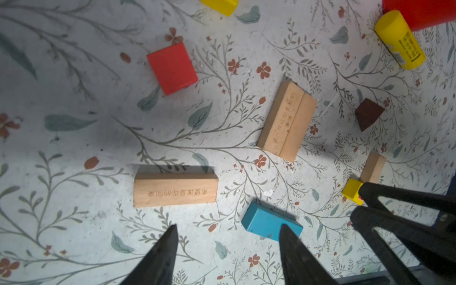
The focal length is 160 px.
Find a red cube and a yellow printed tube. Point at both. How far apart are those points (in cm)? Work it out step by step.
Red cube: at (170, 61), depth ≈ 12.7 cm
Yellow printed tube: at (393, 31), depth ≈ 20.9 cm
Gap across the image ≈ 27.3 cm
Depth gap = 20.9 - 12.7 = 8.2 cm
Distance = √(gap across the image² + depth gap²) = √(27.3² + 8.2²) = 28.5 cm
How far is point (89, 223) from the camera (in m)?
0.140
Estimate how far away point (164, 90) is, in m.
0.129
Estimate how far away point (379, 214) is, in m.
0.121
